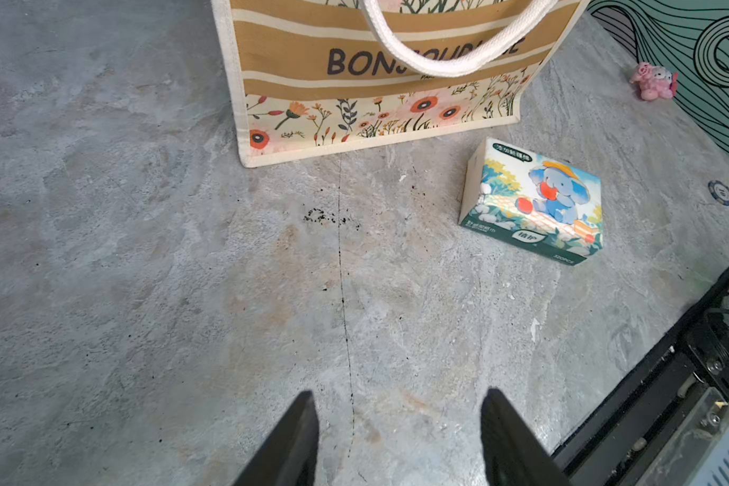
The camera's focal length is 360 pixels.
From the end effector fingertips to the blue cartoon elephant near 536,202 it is 0.311 meters.
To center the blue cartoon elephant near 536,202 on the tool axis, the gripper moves 0.142 meters right and 0.083 meters down.
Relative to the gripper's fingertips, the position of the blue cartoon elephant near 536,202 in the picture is higher.
